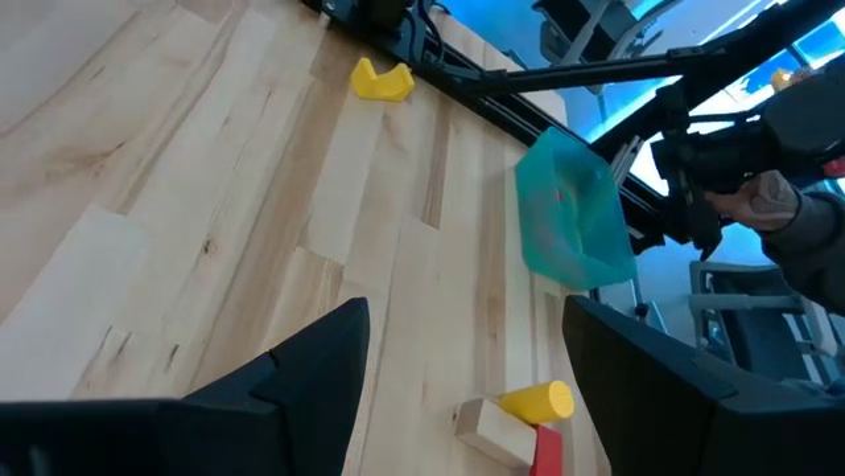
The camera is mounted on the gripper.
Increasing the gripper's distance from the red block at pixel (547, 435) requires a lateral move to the left.
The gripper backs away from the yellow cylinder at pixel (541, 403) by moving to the left.
